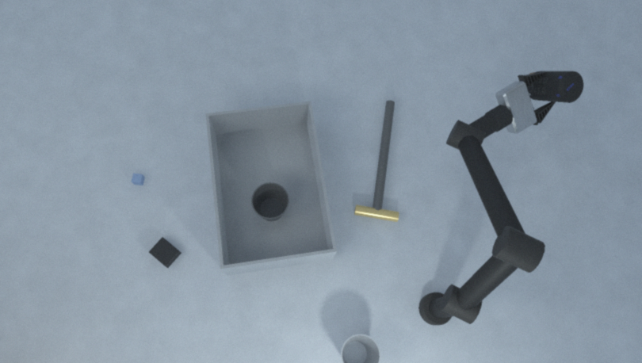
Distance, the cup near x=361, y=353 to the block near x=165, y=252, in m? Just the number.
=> 0.52
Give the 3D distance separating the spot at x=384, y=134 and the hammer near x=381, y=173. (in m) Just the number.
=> 0.11
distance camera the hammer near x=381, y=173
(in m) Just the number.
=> 1.24
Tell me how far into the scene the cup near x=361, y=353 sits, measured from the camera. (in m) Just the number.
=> 1.12
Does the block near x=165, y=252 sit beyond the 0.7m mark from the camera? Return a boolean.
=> True
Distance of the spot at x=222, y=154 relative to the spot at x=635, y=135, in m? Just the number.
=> 1.14
